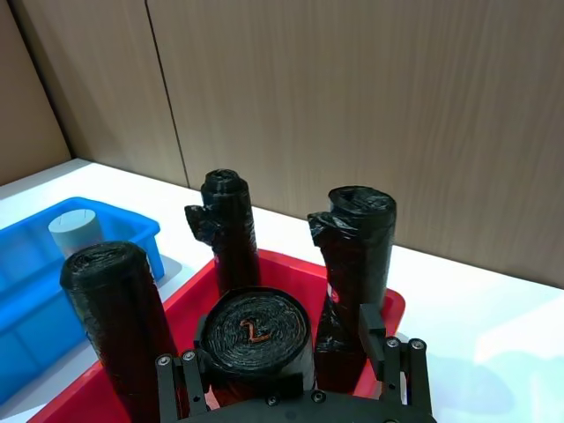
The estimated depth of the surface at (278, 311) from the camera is 0.150 m.
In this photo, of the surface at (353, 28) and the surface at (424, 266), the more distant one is the surface at (424, 266).
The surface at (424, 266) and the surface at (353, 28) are 0.281 m apart.
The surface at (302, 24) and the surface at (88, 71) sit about 0.465 m from each other.
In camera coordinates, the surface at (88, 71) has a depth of 0.644 m.
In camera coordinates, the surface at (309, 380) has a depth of 0.157 m.
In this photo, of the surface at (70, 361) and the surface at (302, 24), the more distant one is the surface at (302, 24).
